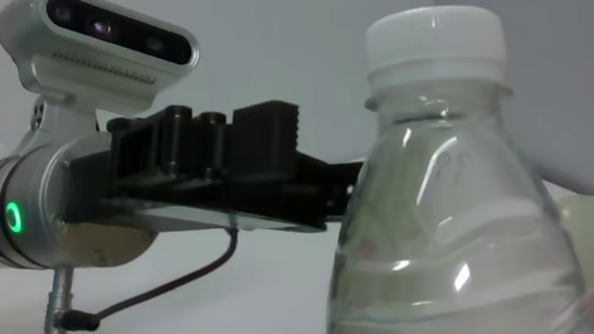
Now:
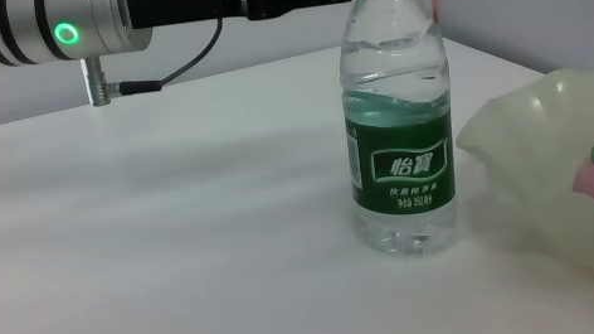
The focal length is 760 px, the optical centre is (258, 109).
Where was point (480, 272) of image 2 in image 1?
out of view
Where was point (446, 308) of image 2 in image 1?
out of view
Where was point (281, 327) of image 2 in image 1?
out of view
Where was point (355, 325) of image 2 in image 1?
out of view
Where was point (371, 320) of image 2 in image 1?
out of view
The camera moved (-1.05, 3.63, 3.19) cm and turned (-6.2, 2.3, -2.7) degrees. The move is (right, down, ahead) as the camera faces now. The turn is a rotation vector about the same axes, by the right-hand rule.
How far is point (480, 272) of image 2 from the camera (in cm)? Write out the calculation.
Same point in image 1: out of view, so can't triangulate
Depth by eye ≈ 41.4 cm
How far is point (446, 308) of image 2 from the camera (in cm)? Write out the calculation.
Same point in image 1: out of view, so can't triangulate
Depth by eye ≈ 38.9 cm
